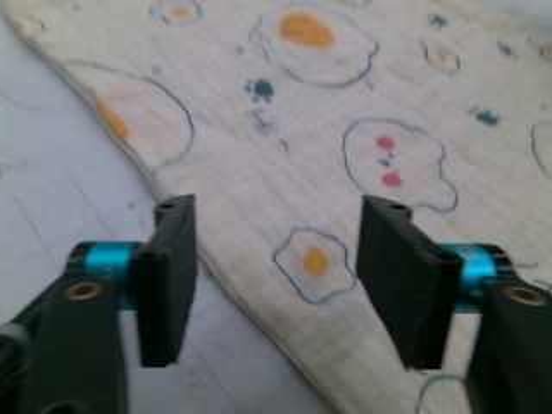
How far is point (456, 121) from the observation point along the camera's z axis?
0.675ft

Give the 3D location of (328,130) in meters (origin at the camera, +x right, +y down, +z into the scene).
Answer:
(0.025, -0.037, 0.181)

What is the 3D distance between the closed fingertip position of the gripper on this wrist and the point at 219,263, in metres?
0.026

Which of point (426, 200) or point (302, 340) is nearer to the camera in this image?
point (302, 340)

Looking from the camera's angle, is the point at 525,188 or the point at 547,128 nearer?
the point at 525,188

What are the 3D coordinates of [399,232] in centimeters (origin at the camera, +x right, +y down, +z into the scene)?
(2.7, 0.6, 8.6)

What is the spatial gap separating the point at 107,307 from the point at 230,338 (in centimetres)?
6.2

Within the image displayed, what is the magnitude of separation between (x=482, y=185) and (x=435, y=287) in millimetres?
127

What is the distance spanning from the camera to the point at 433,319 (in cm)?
7.4

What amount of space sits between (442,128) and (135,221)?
0.159m

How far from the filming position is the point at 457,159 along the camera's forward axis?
0.187 m

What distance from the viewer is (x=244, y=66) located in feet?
0.651

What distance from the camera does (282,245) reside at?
0.138m

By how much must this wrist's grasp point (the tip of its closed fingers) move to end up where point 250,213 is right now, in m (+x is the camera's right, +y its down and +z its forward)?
(-0.009, -0.005, 0.029)

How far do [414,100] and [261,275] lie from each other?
5.50 inches

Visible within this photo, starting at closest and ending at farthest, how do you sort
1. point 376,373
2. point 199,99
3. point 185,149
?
point 376,373
point 185,149
point 199,99

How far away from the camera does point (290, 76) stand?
0.201 metres

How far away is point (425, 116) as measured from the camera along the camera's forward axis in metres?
0.203

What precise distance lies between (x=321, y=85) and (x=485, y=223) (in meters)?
0.102

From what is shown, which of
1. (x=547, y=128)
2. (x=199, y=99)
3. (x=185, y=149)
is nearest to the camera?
(x=185, y=149)

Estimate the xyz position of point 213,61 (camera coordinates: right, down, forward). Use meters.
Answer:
(-0.034, -0.077, 0.196)

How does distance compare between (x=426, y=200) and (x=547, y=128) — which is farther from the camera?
(x=547, y=128)

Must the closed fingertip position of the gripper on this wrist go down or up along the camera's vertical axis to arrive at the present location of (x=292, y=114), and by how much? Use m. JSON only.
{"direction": "up", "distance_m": 0.052}

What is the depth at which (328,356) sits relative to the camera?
118mm

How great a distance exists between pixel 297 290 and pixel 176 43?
149 millimetres

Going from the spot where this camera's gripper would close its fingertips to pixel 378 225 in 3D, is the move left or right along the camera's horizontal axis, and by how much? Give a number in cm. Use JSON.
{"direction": "right", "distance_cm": 2.6}

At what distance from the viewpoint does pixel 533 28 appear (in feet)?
0.979
